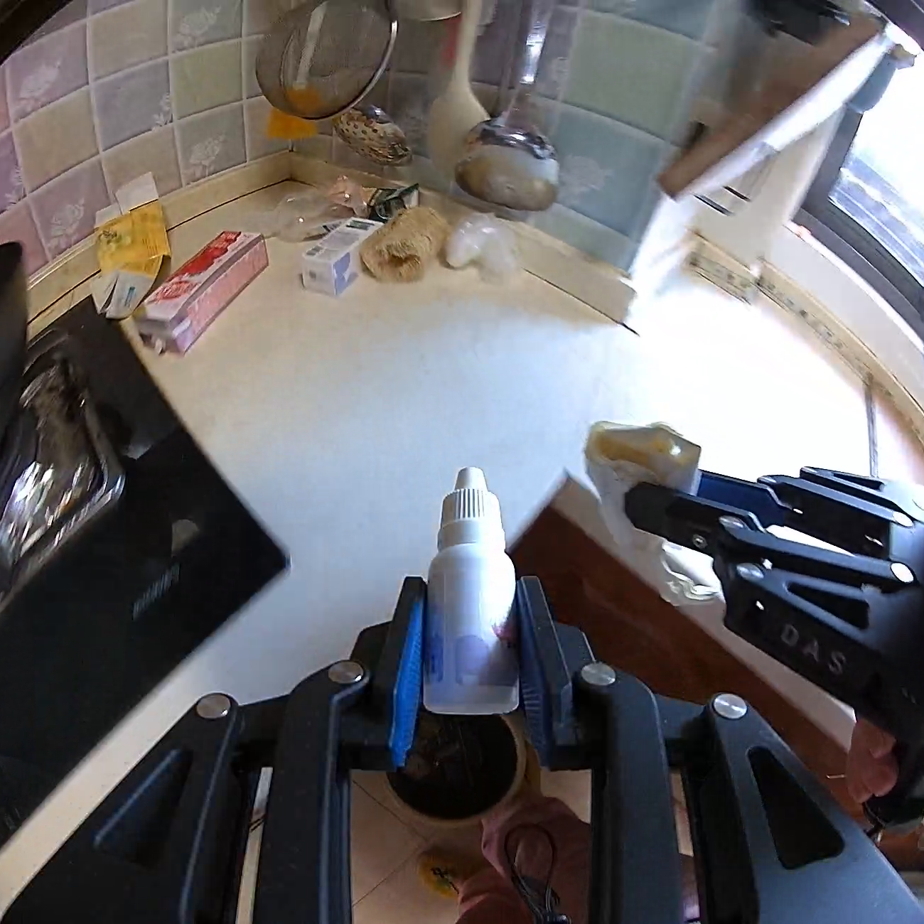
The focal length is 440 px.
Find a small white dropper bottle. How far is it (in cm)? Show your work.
Pixel: (469, 568)
Edges: (427, 591), (514, 591)
Apparent size = 514 - 427 = 87 px
Actual size ≈ 2.3 cm
Depth = focal length * actual size / apparent size = 440 * 2.3 / 87 = 11.6 cm
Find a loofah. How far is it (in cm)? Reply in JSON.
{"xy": [406, 245], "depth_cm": 32.8}
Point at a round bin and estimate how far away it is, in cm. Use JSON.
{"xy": [458, 775], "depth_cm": 74.7}
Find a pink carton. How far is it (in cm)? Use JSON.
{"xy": [203, 291], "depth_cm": 28.4}
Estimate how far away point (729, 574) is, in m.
0.100
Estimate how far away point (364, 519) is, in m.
0.238
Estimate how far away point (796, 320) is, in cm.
49.0
